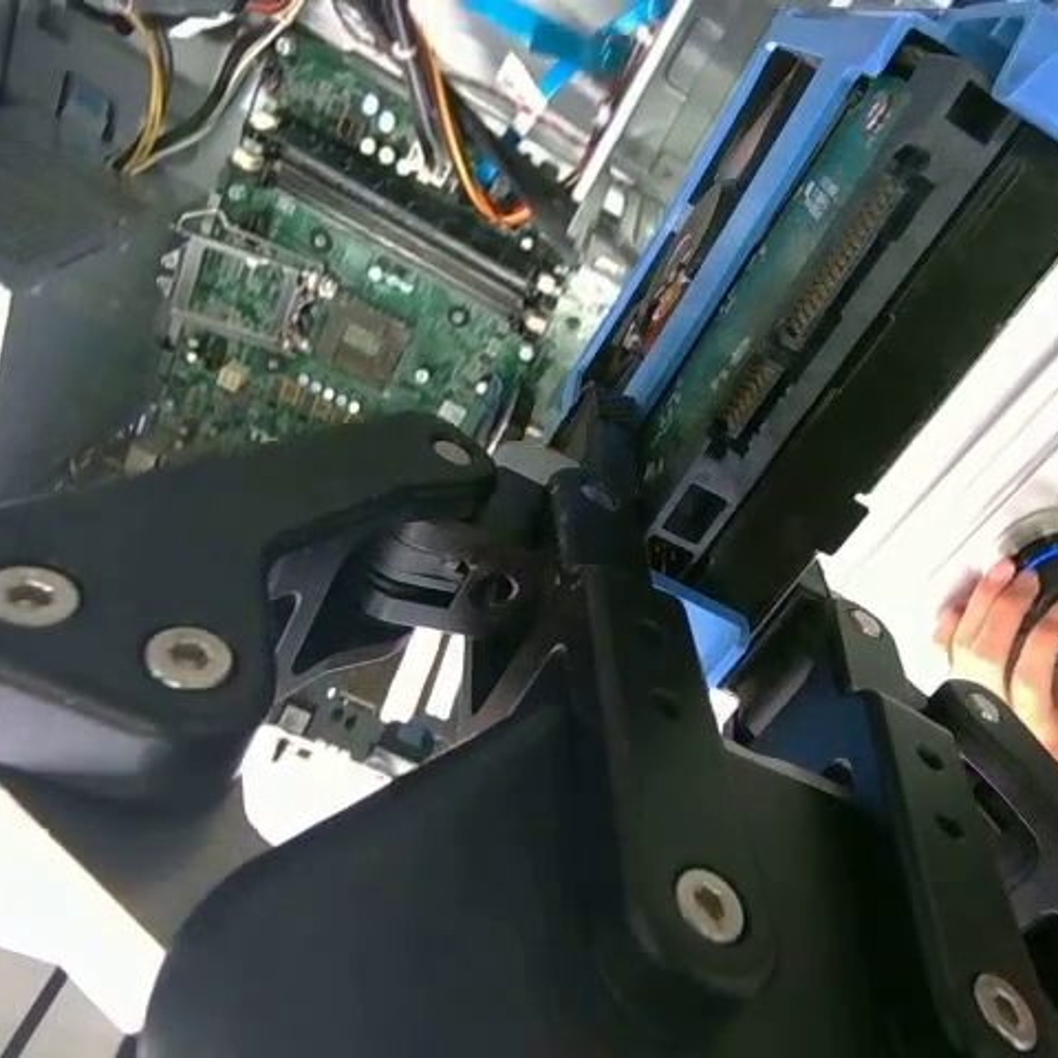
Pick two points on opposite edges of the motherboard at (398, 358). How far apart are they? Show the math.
Physical size ~ 19.3 cm
Edges: (177, 236), (534, 433)
Apparent size = sqrt((534 - 177)**2 + (433 - 236)**2) = 408 px
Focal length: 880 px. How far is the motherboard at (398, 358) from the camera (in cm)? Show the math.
Distance = focal length * physical size / apparent size = 880 * 19.3 / 408 = 41.6 cm
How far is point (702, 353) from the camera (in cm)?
13.6
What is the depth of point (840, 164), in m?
0.12
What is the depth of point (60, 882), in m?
0.06
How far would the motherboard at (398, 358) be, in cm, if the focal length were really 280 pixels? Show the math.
Distance = focal length * physical size / apparent size = 280 * 19.3 / 408 = 13.2 cm
